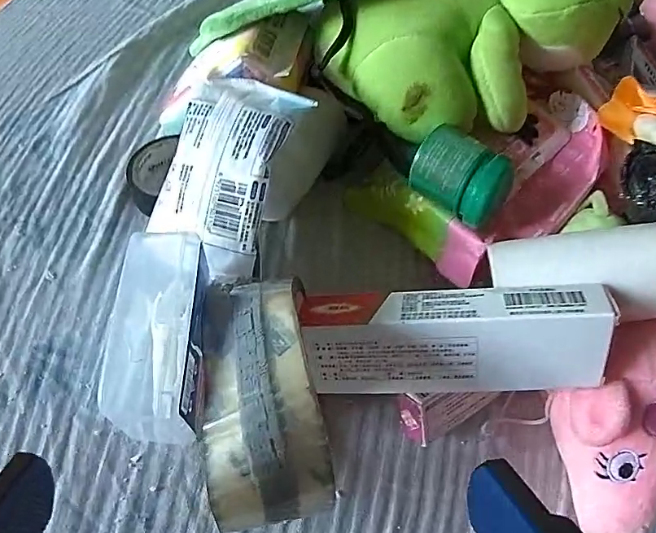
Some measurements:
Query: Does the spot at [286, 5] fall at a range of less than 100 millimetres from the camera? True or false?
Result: False.
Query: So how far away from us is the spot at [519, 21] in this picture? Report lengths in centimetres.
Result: 23.8 centimetres.
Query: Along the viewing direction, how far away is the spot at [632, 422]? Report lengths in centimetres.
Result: 19.1 centimetres.
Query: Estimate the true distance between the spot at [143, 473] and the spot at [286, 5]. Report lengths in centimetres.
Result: 24.7 centimetres.
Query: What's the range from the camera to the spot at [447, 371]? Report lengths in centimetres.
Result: 20.0 centimetres.
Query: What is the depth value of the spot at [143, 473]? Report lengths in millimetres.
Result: 204 millimetres.
